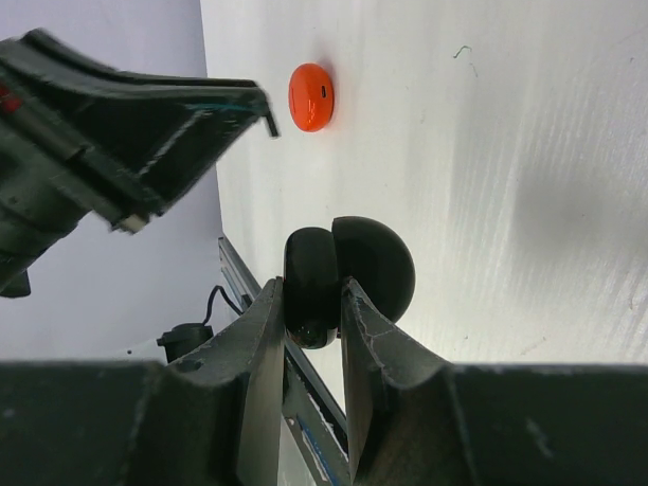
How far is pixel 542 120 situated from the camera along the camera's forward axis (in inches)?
5.94

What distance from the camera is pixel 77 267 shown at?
0.766 meters

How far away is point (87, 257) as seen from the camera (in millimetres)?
767

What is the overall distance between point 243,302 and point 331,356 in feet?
1.168

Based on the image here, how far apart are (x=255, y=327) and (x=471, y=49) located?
15.1 centimetres

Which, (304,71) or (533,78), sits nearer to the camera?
(533,78)

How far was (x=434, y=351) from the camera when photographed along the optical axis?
23.8 cm

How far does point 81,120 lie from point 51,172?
28 millimetres

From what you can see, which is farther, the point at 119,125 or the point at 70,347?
the point at 70,347

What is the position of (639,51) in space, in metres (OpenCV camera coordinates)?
(0.092, -0.056, 0.120)

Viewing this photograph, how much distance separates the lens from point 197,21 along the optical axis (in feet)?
2.281

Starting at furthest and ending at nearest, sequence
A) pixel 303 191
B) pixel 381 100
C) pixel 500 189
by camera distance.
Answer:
pixel 303 191 > pixel 381 100 > pixel 500 189

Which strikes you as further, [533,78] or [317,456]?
[317,456]

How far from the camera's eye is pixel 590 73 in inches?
5.23

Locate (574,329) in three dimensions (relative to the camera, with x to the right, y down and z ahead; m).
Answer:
(0.093, 0.032, 0.154)

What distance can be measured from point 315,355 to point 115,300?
0.565 meters

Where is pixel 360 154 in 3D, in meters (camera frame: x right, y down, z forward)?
(0.024, -0.059, 0.276)

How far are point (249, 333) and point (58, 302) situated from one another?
843 mm

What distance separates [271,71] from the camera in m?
0.403

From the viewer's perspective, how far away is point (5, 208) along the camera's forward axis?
199mm

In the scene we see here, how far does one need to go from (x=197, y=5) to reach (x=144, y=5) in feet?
0.276

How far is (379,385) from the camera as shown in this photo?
65 mm

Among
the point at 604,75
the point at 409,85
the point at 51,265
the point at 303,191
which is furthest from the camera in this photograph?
the point at 51,265
